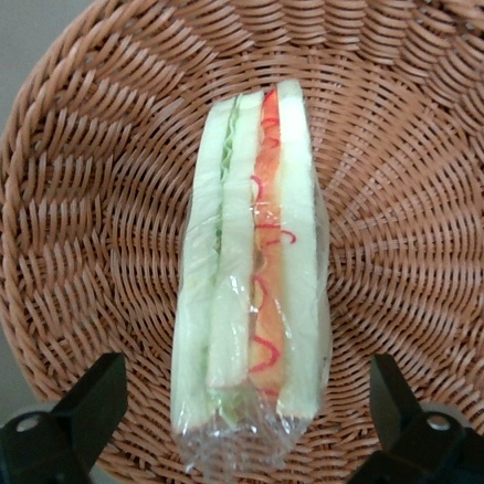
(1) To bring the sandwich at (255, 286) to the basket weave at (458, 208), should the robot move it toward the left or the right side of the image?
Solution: right
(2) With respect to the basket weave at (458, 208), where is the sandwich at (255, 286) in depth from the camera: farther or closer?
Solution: closer
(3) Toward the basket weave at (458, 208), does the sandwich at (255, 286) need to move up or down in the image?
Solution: up
